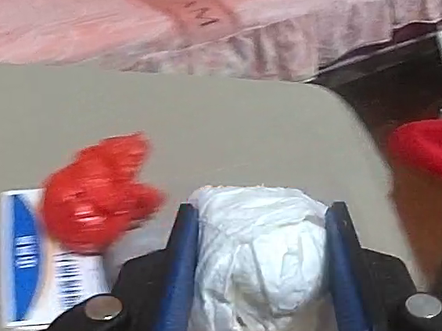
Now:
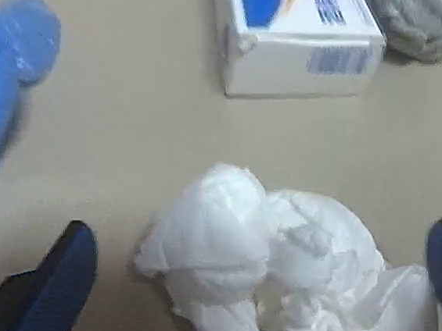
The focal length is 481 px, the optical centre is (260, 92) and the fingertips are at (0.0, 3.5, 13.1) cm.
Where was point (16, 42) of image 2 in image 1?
out of view
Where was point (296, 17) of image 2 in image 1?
[45, 308]
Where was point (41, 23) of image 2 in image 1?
out of view
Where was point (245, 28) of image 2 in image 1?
[8, 321]
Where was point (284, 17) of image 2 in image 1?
[34, 309]
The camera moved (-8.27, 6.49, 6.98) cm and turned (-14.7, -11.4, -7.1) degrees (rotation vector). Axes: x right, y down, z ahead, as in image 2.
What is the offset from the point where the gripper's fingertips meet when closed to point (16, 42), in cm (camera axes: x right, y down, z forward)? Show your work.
Same point in image 1: out of view, so can't triangulate
Depth ≈ 16.4 cm
Right of the camera ≈ -9.2 cm
Down from the camera ≈ -1.9 cm
From the fingertips = (right, down, depth) − fingertips = (-9.2, -1.9, 16.4) − (0.0, 3.5, 13.1) = (-9.2, -5.4, 3.3) cm
Between the fingers? no
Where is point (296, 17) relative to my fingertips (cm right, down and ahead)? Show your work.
Same point in image 1: (45, 308)
Lens distortion: too large to triangulate
Depth ≈ 16.8 cm
Right of the camera = (x − centre x) × depth / focal length = (296 − 260) × 16.8 / 481 = 1.3 cm
Down from the camera = (y − centre y) × depth / focal length = (17 − 92) × 16.8 / 481 = -2.6 cm
From the fingertips = (right, down, depth) − fingertips = (1.3, -2.6, 16.8) − (0.0, 3.5, 13.1) = (1.3, -6.1, 3.7) cm
Between the fingers? no
